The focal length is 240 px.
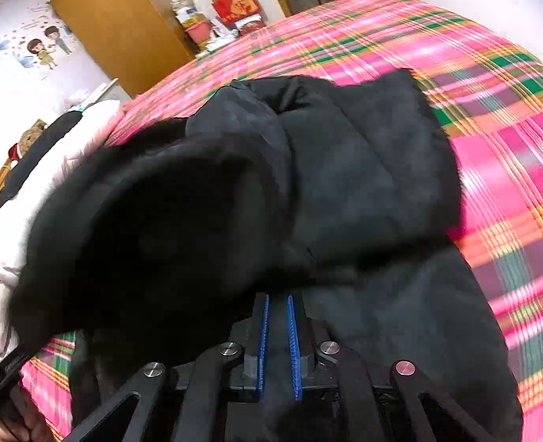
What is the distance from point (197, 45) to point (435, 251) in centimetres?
256.8

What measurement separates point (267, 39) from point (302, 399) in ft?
2.910

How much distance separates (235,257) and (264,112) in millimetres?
122

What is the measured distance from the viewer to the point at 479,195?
16.5cm

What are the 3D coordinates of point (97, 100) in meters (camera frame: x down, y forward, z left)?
(-0.794, 1.128, 1.110)

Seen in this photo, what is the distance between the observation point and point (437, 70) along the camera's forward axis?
255 millimetres

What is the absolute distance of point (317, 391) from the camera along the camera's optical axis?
5.8 centimetres

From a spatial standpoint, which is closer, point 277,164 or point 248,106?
point 277,164

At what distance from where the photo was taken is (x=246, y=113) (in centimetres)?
19.1

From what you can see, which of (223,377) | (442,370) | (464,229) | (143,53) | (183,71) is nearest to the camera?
(223,377)

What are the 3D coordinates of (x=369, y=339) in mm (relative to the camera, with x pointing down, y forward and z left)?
(77, 137, -64)

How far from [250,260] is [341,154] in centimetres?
10.0

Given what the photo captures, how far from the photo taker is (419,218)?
5.62 inches

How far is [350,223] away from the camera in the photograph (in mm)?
151

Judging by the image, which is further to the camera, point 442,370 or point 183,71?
point 183,71

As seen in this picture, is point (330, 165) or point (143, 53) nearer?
point (330, 165)

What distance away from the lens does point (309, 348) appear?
0.232 ft

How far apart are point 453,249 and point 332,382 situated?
0.491ft

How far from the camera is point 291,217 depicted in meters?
0.159

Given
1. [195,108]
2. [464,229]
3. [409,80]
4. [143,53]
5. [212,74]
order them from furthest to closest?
[143,53]
[212,74]
[195,108]
[409,80]
[464,229]

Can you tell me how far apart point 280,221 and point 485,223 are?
18.0cm

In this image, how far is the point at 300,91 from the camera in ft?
0.749

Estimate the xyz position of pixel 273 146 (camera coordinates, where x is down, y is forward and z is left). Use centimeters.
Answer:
(-5.2, 16.6, -0.2)
